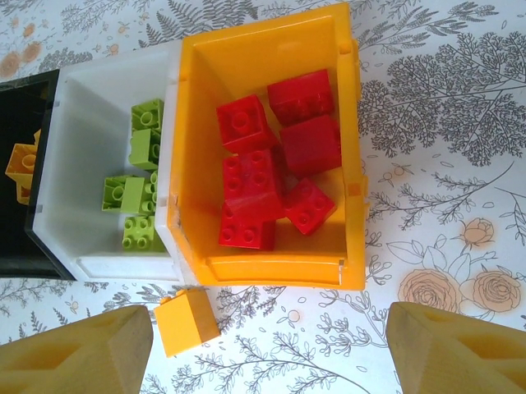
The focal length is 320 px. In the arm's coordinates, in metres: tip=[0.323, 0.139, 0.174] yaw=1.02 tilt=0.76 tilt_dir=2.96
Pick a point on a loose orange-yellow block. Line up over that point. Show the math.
Loose orange-yellow block: at (187, 322)
Where the gripper would land: (337, 295)
Gap right in the picture ≈ -0.108 m
Gap up in the picture ≈ -0.018 m
Picture right, in the arm's axes = (cos(yaw), sin(yaw)) = (cos(1.02), sin(1.02)) = (0.523, 0.852)
Picture up, in the arm's axes = (-sin(yaw), cos(yaw)) = (-0.852, 0.523)
Move = gap right × picture right + gap up × picture up = -0.108 × (0.523, 0.852) + (-0.018) × (-0.852, 0.523) = (-0.041, -0.101) m
Target = tip + move = (0.323, 0.139) + (-0.041, -0.101) = (0.282, 0.038) m
Length of the move = √((-0.041)² + (-0.101)²) = 0.109 m
Lined up before moving (within 0.02 m)? 0.109 ≥ 0.02, so no
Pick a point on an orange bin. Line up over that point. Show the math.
Orange bin: at (263, 57)
Where the gripper would land: (337, 295)
Gap right in the picture ≈ -0.033 m
Gap up in the picture ≈ 0.171 m
Picture right, in the arm's axes = (cos(yaw), sin(yaw)) = (cos(1.02), sin(1.02)) = (0.523, 0.852)
Picture up, in the arm's axes = (-sin(yaw), cos(yaw)) = (-0.852, 0.523)
Move = gap right × picture right + gap up × picture up = -0.033 × (0.523, 0.852) + 0.171 × (-0.852, 0.523) = (-0.163, 0.061) m
Target = tip + move = (0.323, 0.139) + (-0.163, 0.061) = (0.160, 0.200) m
Length of the move = √((-0.163)² + 0.061²) = 0.174 m
Lined up before moving (within 0.02 m)? 0.174 ≥ 0.02, so no
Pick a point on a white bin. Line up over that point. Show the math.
White bin: at (86, 131)
Where the gripper would land: (337, 295)
Gap right in the picture ≈ -0.200 m
Gap up in the picture ≈ 0.141 m
Picture right, in the arm's axes = (cos(yaw), sin(yaw)) = (cos(1.02), sin(1.02)) = (0.523, 0.852)
Picture up, in the arm's axes = (-sin(yaw), cos(yaw)) = (-0.852, 0.523)
Move = gap right × picture right + gap up × picture up = -0.200 × (0.523, 0.852) + 0.141 × (-0.852, 0.523) = (-0.225, -0.097) m
Target = tip + move = (0.323, 0.139) + (-0.225, -0.097) = (0.098, 0.042) m
Length of the move = √((-0.225)² + (-0.097)²) = 0.245 m
Lined up before moving (within 0.02 m)? 0.245 ≥ 0.02, so no
